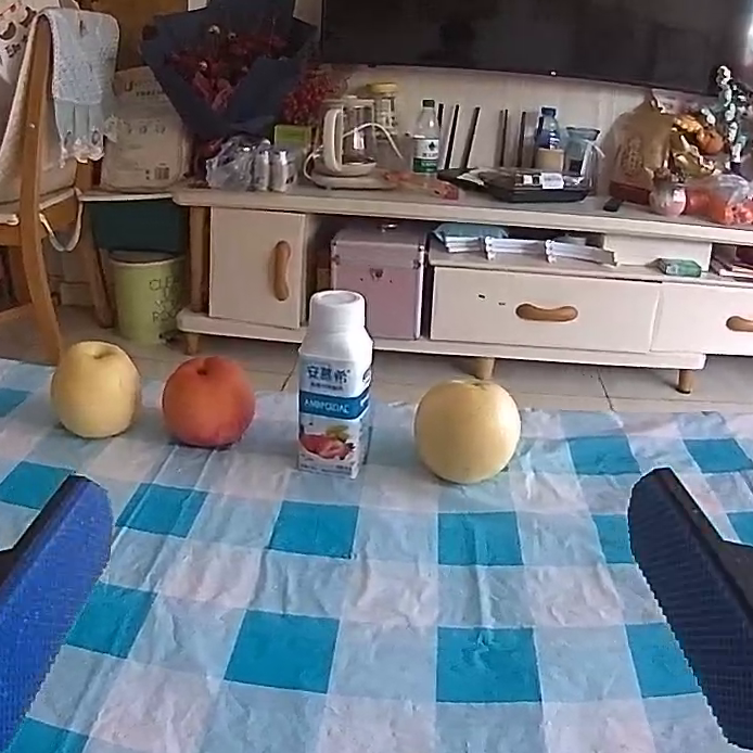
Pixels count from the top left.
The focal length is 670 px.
<question>How broad is the red apple at (205, 404)?</question>
<answer>7.6 centimeters</answer>
